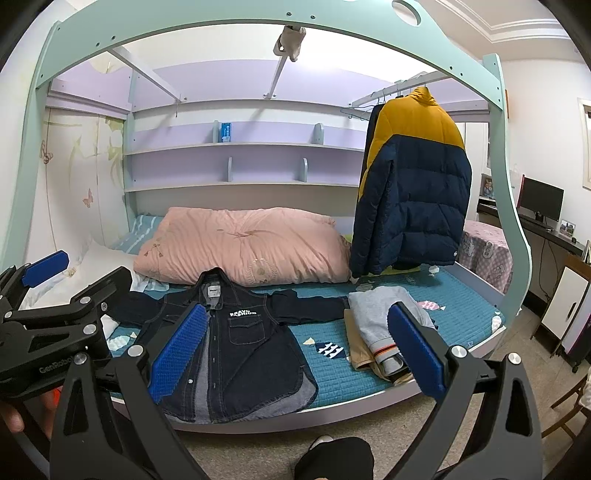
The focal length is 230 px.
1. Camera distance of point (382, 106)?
From the look of it, point (382, 106) is 71.5cm from the camera.
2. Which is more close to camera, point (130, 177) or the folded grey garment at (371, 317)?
Of point (130, 177) and the folded grey garment at (371, 317), the one in front from the camera's view is the folded grey garment at (371, 317).
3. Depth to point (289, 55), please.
The range from the camera to point (289, 55) is 49.9cm.
